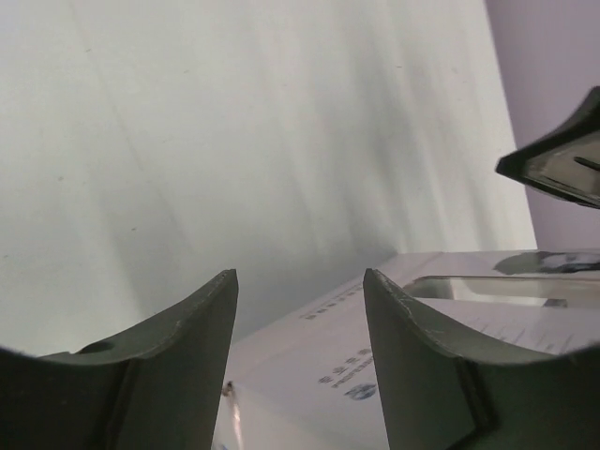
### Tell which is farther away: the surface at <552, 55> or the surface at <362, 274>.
The surface at <552, 55>.

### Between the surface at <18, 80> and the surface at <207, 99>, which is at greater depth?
The surface at <207, 99>.

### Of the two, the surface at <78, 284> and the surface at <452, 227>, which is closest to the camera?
The surface at <78, 284>.

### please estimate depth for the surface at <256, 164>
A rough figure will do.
~0.31 m.

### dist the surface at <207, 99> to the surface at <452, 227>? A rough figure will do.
~0.36 m.

